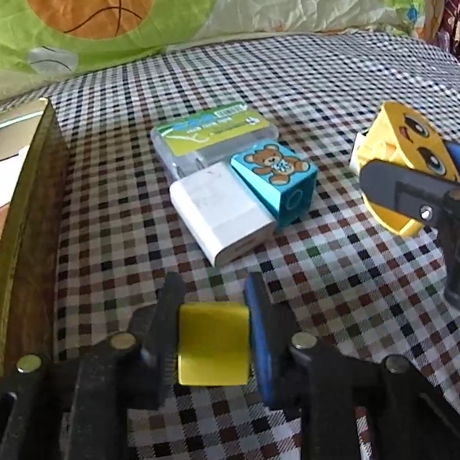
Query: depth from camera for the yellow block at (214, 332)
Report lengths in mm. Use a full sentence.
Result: The yellow block at (214, 332) sits 99 millimeters from the camera.
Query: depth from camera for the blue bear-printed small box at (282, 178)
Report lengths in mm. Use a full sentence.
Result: The blue bear-printed small box at (282, 178) sits 156 millimeters from the camera.
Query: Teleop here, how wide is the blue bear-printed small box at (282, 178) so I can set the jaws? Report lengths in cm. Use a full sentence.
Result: The blue bear-printed small box at (282, 178) is roughly 4.8 centimeters across.
